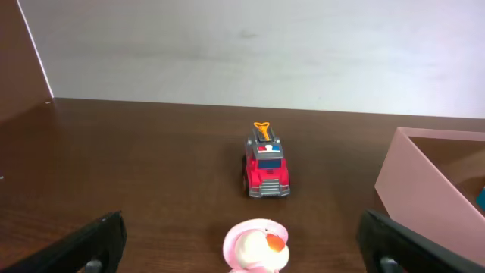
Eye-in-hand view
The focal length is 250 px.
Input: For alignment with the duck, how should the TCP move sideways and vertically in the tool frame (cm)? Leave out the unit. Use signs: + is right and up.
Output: (1.3, -11.9)
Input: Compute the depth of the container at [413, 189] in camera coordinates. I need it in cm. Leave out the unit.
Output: 27.2
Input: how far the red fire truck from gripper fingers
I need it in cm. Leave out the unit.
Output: 24.1
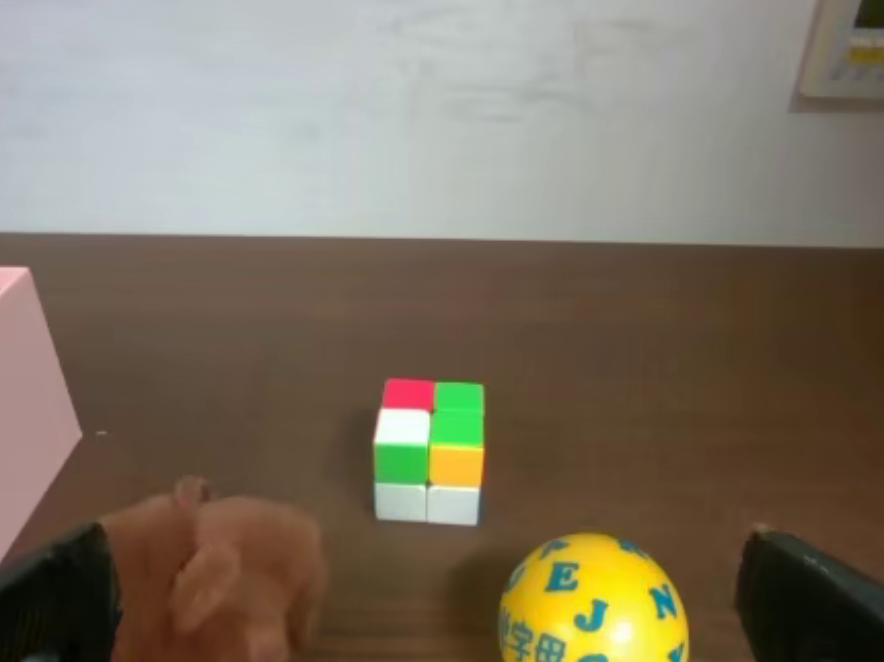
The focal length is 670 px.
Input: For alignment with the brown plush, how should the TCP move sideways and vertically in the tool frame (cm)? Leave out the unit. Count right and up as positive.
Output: (-6.6, -9.6)
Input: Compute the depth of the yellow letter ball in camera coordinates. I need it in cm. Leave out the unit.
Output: 21.1
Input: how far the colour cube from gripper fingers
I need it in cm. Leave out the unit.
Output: 20.1
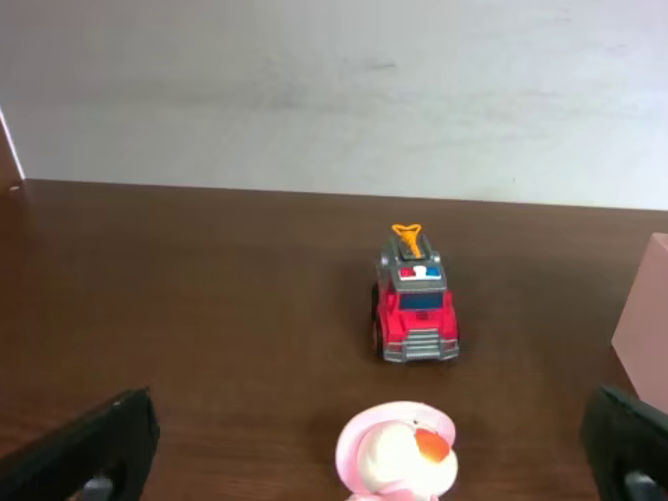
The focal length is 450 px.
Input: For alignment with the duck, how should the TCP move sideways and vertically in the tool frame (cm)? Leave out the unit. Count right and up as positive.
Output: (1.4, -11.9)
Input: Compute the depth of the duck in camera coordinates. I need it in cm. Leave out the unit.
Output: 22.7
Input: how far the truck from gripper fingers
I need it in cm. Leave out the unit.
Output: 23.7
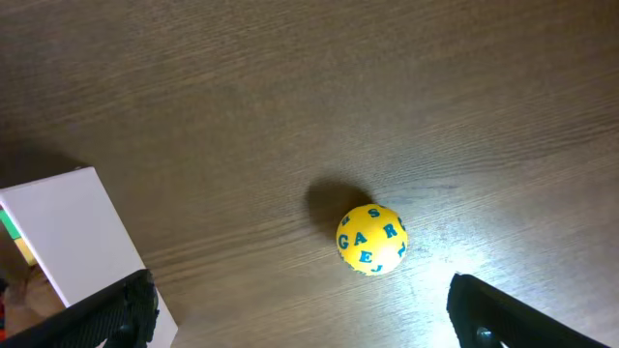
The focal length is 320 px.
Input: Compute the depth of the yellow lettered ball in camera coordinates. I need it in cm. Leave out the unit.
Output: 26.5
